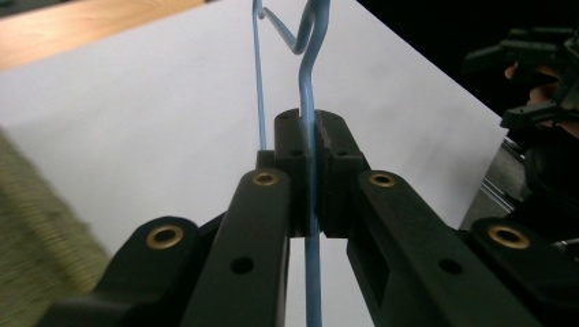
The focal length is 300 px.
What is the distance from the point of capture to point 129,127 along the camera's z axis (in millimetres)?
323

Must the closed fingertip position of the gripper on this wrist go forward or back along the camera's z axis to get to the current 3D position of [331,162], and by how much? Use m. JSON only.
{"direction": "back", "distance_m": 0.021}

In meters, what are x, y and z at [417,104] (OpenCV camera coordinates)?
(0.215, -0.101, 0.498)

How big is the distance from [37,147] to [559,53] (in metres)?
0.531

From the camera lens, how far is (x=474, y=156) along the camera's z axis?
479 mm

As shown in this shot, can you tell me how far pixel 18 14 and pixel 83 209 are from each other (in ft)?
0.940

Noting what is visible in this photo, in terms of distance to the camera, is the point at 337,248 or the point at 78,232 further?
the point at 337,248

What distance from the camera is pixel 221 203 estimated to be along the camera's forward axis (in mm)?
314

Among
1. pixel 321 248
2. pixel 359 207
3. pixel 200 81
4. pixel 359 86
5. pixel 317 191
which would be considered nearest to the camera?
pixel 359 207

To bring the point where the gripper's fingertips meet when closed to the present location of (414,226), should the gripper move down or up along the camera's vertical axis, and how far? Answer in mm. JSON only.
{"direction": "down", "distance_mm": 18}

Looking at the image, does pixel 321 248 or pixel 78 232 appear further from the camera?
pixel 321 248

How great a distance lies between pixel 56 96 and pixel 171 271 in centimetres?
35.7

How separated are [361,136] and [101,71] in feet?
1.111

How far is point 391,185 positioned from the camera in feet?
0.254

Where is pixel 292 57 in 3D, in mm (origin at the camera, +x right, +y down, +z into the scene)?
(5, -165, 459)

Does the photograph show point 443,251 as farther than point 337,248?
No

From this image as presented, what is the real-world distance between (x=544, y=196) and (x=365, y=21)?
1.382ft

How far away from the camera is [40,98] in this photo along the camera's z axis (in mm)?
308

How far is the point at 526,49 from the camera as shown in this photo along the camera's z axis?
314mm

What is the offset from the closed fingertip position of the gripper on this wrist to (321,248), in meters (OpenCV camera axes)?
(0.030, 0.098, 0.217)

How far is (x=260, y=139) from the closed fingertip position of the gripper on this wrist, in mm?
262

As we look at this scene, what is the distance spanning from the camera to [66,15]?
385mm

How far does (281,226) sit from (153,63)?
38.2 cm

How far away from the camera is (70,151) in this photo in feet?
0.958

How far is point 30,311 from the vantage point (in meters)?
0.226

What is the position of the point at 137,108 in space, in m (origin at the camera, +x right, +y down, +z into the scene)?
(-0.174, -0.064, 0.337)

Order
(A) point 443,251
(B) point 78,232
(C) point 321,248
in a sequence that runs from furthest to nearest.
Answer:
(C) point 321,248 > (B) point 78,232 > (A) point 443,251
